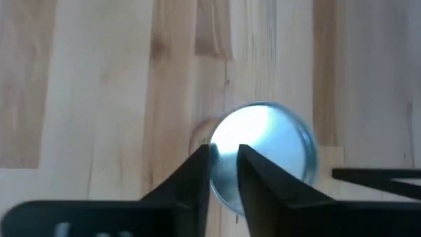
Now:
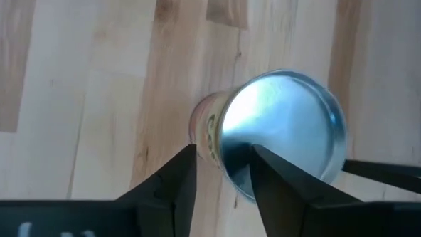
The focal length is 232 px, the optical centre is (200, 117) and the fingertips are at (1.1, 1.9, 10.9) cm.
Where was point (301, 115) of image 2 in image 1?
[280, 139]
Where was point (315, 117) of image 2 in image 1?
[293, 141]
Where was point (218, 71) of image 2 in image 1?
[210, 98]
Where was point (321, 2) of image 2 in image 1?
[298, 31]
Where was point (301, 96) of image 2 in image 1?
[279, 124]
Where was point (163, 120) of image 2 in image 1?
[164, 146]
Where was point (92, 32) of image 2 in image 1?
[98, 75]
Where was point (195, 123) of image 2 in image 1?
[192, 146]
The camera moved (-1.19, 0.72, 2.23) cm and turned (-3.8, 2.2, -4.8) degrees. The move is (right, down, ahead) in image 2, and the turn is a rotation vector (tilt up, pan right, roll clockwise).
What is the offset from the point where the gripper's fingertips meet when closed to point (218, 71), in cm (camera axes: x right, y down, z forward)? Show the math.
Match in image 1: (210, 98)
Lens distortion: small
With the camera's turn undone = (210, 98) rotated by (3.8, -2.2, 4.8) degrees = (203, 83)
Parallax in x = 203 - 218 = -15 px
Pixels from centre = 203 - 200 = 3 px
Depth = (focal length * move right - pixels from centre * move ahead) / parallax = (232 * (-1.19) - 3 * 2.23) / (-15) = (-276.08 - 6.69) / (-15) = -282.77 / (-15) = 18.9 cm
Right of the camera = (x - centre x) * depth / focal length = (218 - 200) * 18.9 / 232 = 1.5 cm
Down from the camera = (y - centre y) * depth / focal length = (71 - 117) * 18.9 / 232 = -3.7 cm
Offset = (right, down, depth) - fingertips = (1.5, -3.7, 18.9) - (1.1, 1.9, 10.9) = (0.4, -5.6, 8.0) cm
Between the fingers? no
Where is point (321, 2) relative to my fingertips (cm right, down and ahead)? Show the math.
Match in image 1: (298, 31)
Lens distortion: small
With the camera's turn undone = (298, 31) rotated by (3.8, -2.2, 4.8) degrees = (298, 23)
Parallax in x = 298 - 321 = -23 px
Pixels from centre = 298 - 200 = 98 px
Depth = (focal length * move right - pixels from centre * move ahead) / parallax = (232 * (-1.19) - 98 * 2.23) / (-23) = (-276.08 - 218.54) / (-23) = -494.62 / (-23) = 21.5 cm
Right of the camera: about 11.3 cm
Down from the camera: about -10.8 cm
Offset = (right, down, depth) - fingertips = (11.3, -10.8, 21.5) - (1.1, 1.9, 10.9) = (10.2, -12.7, 10.6) cm
Between the fingers? no
